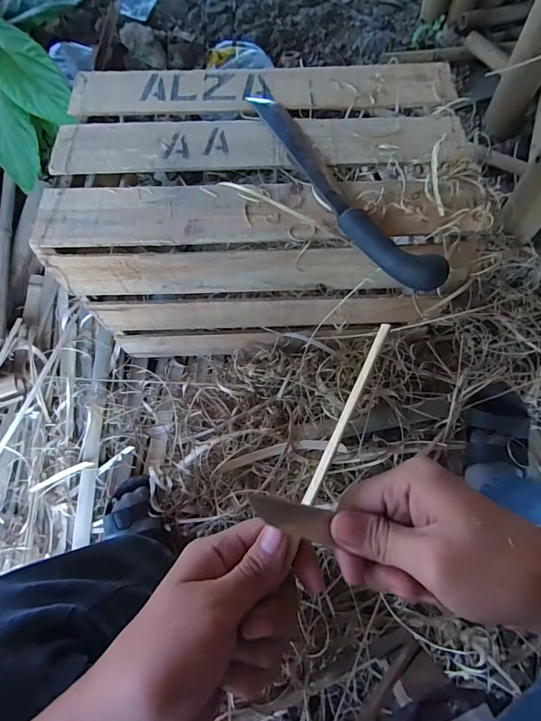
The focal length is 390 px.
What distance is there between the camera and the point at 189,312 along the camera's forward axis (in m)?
0.652

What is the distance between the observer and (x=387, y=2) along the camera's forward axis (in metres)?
1.266

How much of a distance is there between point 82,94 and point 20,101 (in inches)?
11.59

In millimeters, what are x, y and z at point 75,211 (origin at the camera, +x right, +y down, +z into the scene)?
(-261, -199, 516)

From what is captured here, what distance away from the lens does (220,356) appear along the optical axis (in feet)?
2.783

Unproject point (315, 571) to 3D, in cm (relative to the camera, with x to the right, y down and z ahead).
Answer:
(2.5, 11.6, 21.3)

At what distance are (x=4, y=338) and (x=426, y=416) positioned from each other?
839 mm

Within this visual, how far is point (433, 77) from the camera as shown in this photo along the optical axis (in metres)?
0.592

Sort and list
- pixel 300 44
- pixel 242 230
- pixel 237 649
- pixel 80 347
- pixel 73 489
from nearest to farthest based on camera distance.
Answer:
pixel 237 649 < pixel 242 230 < pixel 73 489 < pixel 80 347 < pixel 300 44

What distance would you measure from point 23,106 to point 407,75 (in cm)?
73.1

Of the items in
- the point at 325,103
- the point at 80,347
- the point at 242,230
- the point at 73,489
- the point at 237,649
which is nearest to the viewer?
the point at 237,649

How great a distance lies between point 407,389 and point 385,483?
497 mm

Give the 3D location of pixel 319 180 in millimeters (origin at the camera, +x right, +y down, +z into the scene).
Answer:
(64, -235, 505)

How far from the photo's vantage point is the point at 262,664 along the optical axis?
0.655ft

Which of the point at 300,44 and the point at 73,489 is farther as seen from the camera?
the point at 300,44

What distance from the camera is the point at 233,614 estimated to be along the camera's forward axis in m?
0.191

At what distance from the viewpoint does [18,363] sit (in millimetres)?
811

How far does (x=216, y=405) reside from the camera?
0.751 meters

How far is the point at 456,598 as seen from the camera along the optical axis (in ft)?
0.564

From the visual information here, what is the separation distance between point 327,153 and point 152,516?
2.078 ft

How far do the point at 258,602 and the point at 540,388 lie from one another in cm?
64.5

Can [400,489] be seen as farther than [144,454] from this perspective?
No

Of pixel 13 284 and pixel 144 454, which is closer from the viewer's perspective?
pixel 144 454
